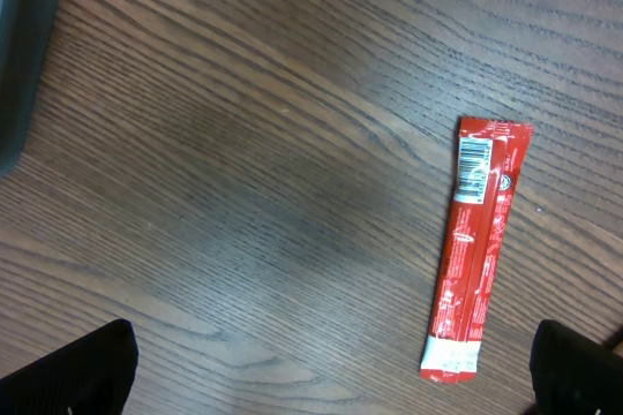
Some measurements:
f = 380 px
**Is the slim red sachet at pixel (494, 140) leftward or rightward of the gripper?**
right

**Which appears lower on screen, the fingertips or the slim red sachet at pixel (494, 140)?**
the fingertips

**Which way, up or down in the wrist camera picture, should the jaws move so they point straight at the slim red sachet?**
up

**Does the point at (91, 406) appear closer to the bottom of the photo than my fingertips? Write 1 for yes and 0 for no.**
1

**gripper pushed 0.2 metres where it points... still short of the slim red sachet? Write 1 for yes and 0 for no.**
0

